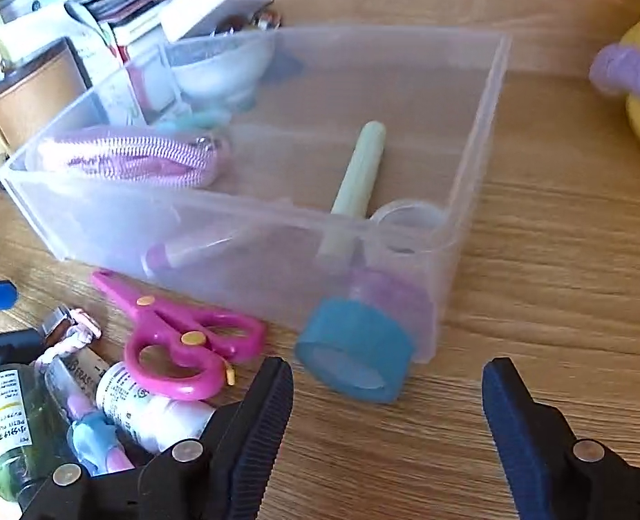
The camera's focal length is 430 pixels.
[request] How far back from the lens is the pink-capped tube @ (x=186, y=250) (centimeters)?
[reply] Approx. 17.1 centimeters
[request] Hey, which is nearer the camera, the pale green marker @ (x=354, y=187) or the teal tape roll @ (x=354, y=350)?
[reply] The teal tape roll
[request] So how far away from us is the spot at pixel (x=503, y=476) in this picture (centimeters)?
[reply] Approx. 12.4 centimeters
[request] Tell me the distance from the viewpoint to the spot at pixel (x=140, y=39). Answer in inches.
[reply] Approx. 12.5 inches
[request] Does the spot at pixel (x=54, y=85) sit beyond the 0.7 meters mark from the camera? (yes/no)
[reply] No
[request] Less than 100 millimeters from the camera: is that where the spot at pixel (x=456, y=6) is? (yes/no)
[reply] No
